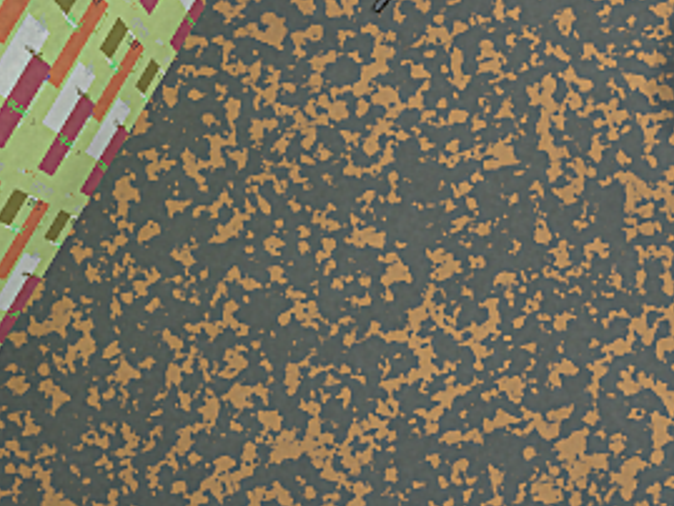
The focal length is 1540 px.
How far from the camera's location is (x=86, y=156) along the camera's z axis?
563 mm

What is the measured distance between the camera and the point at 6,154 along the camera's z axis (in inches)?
18.80

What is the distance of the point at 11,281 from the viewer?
0.56 m

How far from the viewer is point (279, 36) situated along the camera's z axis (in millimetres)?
601
